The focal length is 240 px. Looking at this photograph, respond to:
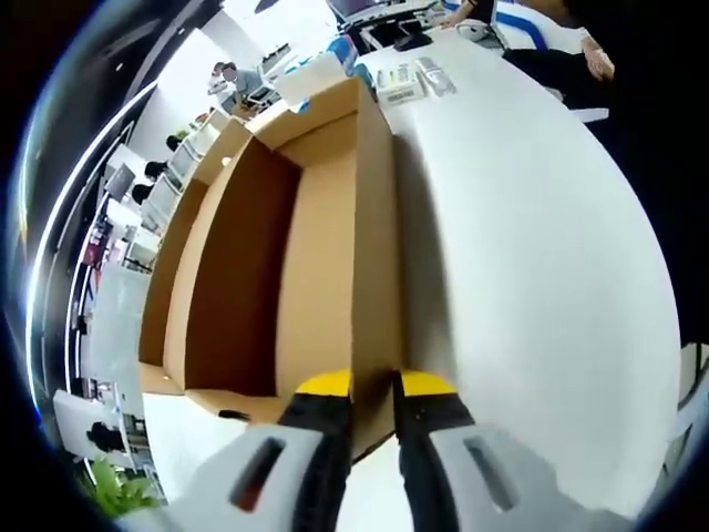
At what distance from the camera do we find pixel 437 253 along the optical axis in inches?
7.05

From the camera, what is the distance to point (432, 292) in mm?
170

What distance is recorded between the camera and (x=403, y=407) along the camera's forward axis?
0.077 m

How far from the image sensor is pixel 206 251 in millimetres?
189

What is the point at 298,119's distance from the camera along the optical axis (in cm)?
22.4

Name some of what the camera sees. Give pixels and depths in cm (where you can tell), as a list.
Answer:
- brown cardboard shoe box (266, 277): 24.4 cm
- white carton (310, 78)
- white table (532, 244): 14.7 cm

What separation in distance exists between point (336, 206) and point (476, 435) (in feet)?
0.760

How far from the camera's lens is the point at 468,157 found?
19.6 centimetres

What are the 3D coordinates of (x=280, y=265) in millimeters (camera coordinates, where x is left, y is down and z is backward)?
(103, -4, -256)

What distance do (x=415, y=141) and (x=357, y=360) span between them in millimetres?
236

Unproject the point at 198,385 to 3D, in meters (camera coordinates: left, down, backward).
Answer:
(0.155, 0.105, -0.149)

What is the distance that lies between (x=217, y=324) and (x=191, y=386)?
0.068 meters

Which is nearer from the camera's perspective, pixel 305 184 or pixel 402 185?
pixel 402 185

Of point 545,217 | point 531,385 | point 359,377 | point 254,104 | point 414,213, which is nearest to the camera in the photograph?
point 359,377

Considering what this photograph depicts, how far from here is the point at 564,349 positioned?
112 millimetres

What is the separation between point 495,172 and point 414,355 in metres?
0.173

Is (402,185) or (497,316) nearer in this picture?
(497,316)

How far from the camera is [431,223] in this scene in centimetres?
19.0
